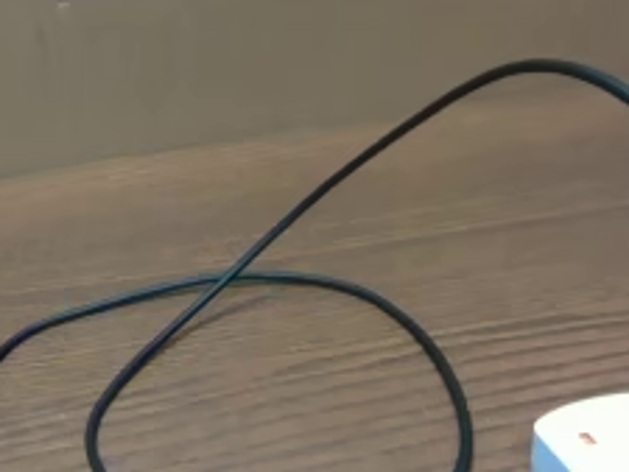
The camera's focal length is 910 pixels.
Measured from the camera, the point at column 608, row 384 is 0.406 m away.
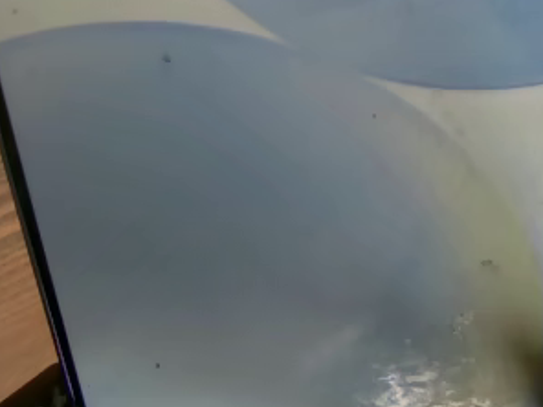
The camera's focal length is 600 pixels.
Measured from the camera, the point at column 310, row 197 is 0.071 m away.
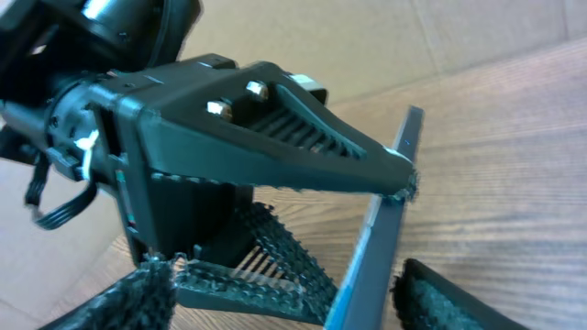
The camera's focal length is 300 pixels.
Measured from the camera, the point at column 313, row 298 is 0.133 m away.
